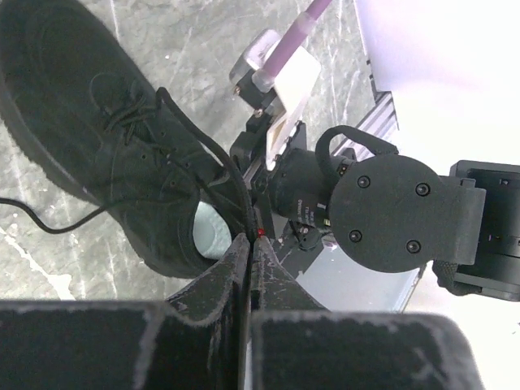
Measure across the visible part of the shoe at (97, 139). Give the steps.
Actual size ~ 11.4 cm
Edge pixels: (49, 180), (156, 92)
Size in the image = sqrt((156 - 49)**2 + (180 - 92)**2) = 139 px
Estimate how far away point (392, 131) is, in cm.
75.6
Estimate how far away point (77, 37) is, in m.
0.24
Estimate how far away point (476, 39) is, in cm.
57.8
